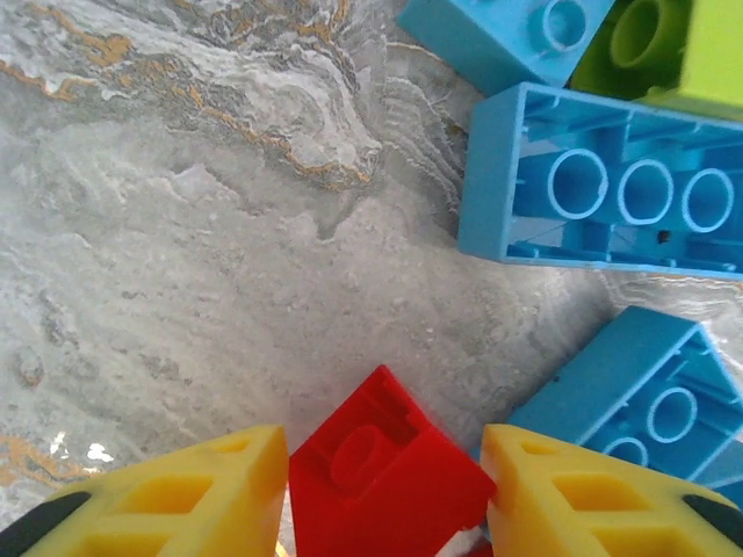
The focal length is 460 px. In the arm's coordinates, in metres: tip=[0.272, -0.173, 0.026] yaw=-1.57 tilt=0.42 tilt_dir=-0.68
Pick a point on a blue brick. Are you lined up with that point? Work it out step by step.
Blue brick: pixel (582, 180)
Where the gripper would land: (383, 450)
Error right in the image ≈ 0.039 m
Error up in the image ≈ 0.055 m
Image right, in the arm's axes = (cos(yaw), sin(yaw)) = (cos(-1.57), sin(-1.57)) = (0.001, -1.000)
Image up, in the arm's axes = (-sin(yaw), cos(yaw)) = (1.000, 0.001)
Move = error right * image right + error up * image up = 0.039 * (0.001, -1.000) + 0.055 * (1.000, 0.001) = (0.055, -0.039) m
New position = tip + move = (0.272, -0.173) + (0.055, -0.039) = (0.327, -0.212) m
Distance to move = sqrt(0.055^2 + (-0.039)^2) = 0.067 m
Lined up (within 0.02 m)? 0.067 >= 0.02, so no
